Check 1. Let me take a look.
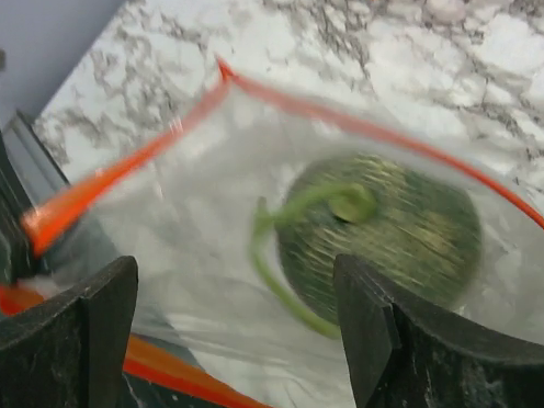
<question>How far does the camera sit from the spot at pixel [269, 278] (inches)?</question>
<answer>14.2 inches</answer>
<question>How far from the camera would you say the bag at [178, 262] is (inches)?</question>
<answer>15.7 inches</answer>
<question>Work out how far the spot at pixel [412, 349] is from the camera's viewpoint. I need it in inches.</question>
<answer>3.1 inches</answer>
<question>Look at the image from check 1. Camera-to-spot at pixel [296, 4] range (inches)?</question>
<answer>17.1 inches</answer>
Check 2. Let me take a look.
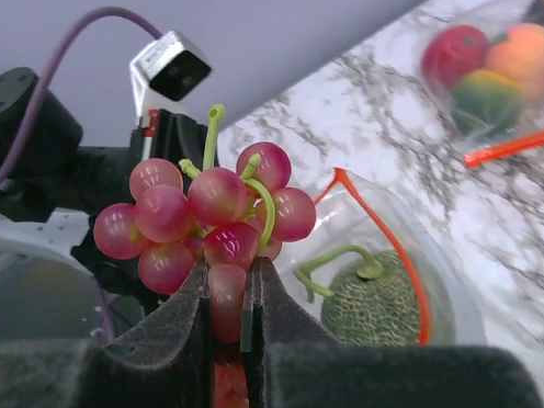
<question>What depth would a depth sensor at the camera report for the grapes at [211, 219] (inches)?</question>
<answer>5.3 inches</answer>
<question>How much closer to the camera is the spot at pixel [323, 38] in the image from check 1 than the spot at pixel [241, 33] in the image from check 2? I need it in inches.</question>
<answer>10.6 inches</answer>
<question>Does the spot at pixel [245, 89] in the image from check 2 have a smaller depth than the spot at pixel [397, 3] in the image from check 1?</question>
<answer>no</answer>
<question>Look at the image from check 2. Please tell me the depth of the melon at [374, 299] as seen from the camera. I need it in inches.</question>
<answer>12.7 inches</answer>
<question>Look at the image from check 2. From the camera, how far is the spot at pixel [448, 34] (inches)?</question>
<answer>20.7 inches</answer>
